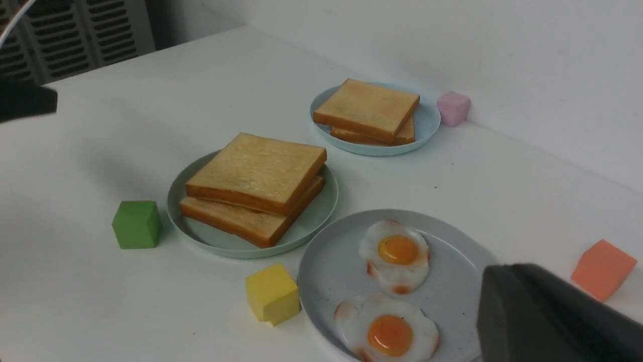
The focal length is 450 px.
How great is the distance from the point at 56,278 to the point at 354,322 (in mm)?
283

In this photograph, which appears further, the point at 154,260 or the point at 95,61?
the point at 95,61

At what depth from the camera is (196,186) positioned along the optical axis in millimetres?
476

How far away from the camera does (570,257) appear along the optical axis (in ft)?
1.530

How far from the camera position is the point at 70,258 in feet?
1.481

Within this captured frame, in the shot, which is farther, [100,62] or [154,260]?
[100,62]

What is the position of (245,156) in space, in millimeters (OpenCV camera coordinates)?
(-97, -38, 517)

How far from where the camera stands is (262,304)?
0.372m

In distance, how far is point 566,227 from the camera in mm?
501

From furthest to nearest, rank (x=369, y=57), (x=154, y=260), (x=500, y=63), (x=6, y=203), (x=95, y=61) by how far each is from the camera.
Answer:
1. (x=95, y=61)
2. (x=369, y=57)
3. (x=500, y=63)
4. (x=6, y=203)
5. (x=154, y=260)

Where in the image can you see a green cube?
[136, 223]

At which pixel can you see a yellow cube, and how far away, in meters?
[273,293], 0.379 meters

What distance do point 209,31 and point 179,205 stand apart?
2.242 ft

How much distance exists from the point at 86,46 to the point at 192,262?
83.3cm

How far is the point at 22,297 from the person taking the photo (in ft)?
1.362

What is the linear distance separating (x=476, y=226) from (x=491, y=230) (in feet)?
0.052

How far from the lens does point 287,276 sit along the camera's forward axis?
393 mm

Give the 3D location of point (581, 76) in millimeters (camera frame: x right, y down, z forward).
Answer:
(294, -133, 537)

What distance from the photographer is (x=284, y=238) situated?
18.68 inches
